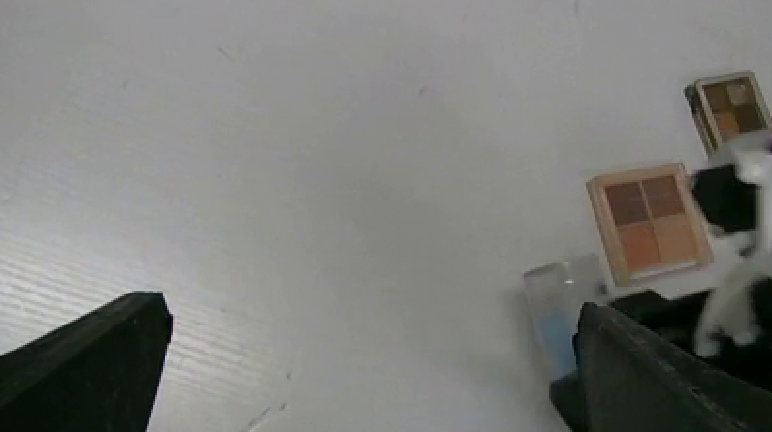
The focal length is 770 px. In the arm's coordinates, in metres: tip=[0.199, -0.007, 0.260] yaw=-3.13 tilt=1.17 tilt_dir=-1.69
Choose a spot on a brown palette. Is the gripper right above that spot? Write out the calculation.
Brown palette: pixel (644, 210)
Spot straight below the gripper: (243, 394)
Error right in the picture: about 0.235 m
Error up in the picture: about 0.116 m
Picture right, in the arm's axes = (cos(yaw), sin(yaw)) = (cos(-3.13), sin(-3.13)) = (-1.000, -0.012)
Picture up, in the arm's axes = (-sin(yaw), cos(yaw)) = (0.012, -1.000)
Move = error right * picture right + error up * picture up = 0.235 * (-1.000, -0.012) + 0.116 * (0.012, -1.000) = (-0.234, -0.119) m
Target = tip + move = (0.199, -0.007) + (-0.234, -0.119) = (-0.035, -0.126) m
Distance to move = sqrt((-0.234)^2 + (-0.119)^2) = 0.263 m
Lined up (within 0.02 m)? 0.263 >= 0.02, so no
